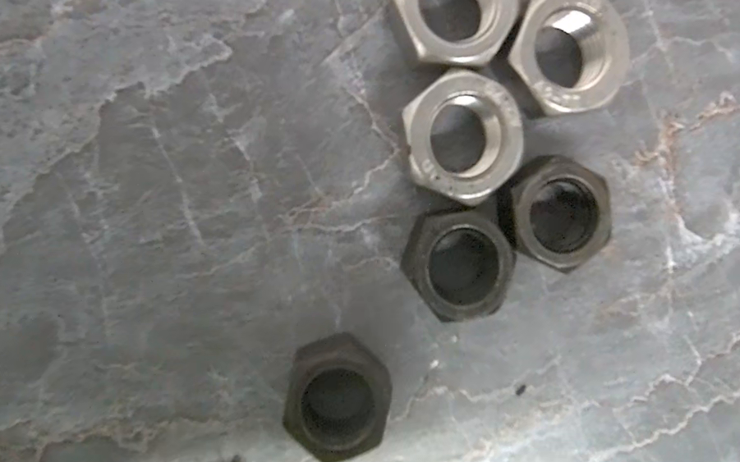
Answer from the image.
What distance is the lone black nut at (338, 409) from the camera at?
(A) 1.3 inches (B) 2.5 inches (C) 9.2 inches (D) 4.8 inches
=> D
Could you work out the distance between the lone black nut at (338, 409) and the spot at (446, 401)?
(A) 0.5 inches (B) 1.0 inches (C) 0.3 inches
=> B
What's the depth to the spot at (446, 401)?
(A) 3.1 inches (B) 5.0 inches (C) 1.9 inches
=> B
